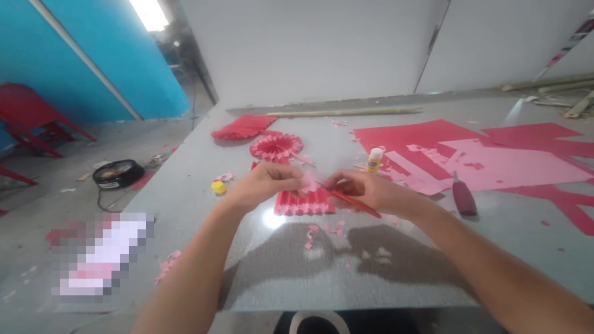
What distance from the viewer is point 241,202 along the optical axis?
10.73 inches

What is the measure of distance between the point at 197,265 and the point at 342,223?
0.238 metres

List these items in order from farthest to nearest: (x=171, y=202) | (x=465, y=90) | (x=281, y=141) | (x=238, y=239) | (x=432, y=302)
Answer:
1. (x=465, y=90)
2. (x=281, y=141)
3. (x=171, y=202)
4. (x=238, y=239)
5. (x=432, y=302)

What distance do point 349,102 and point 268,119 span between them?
0.354m

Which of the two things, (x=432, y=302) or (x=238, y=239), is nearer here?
(x=432, y=302)

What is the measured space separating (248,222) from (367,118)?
23.53 inches

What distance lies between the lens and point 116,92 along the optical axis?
9.148ft

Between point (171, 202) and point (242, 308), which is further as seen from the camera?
point (171, 202)

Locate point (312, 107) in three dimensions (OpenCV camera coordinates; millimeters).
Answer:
(65, -327, 873)

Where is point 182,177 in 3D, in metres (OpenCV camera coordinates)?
(-0.298, 0.036, 0.550)

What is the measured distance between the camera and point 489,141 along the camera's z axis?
577mm

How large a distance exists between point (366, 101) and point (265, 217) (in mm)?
771

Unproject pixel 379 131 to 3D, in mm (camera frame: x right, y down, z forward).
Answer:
(254, -145, 654)

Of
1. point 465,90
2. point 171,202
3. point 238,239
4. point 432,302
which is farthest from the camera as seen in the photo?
point 465,90

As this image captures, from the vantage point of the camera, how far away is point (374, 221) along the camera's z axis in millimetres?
381

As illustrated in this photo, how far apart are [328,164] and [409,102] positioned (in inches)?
22.41

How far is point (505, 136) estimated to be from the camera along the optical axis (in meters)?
0.593

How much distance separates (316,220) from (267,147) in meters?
0.322

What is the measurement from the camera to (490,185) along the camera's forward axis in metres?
0.437

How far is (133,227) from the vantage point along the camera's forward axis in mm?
392

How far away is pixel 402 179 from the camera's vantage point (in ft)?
1.520

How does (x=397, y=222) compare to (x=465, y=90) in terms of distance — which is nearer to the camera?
(x=397, y=222)

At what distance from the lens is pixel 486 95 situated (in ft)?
2.744
